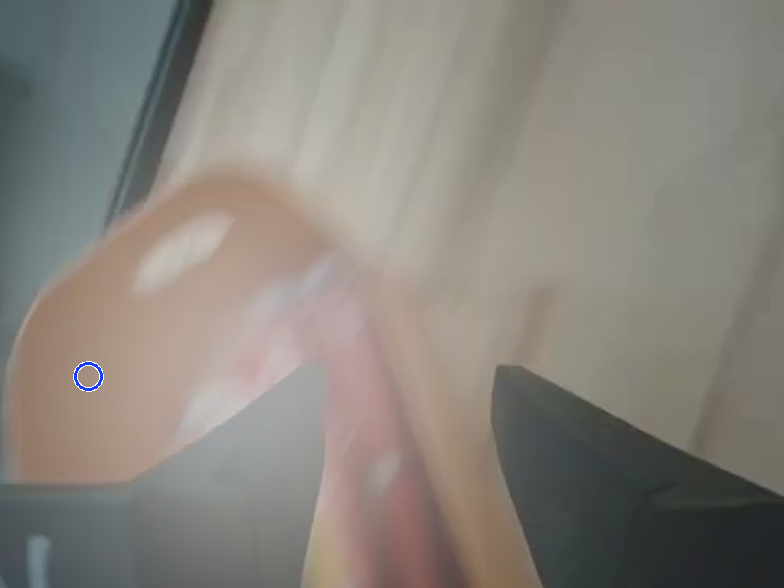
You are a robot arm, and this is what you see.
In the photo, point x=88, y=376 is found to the left of the gripper.
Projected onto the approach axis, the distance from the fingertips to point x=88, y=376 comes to 139 millimetres.
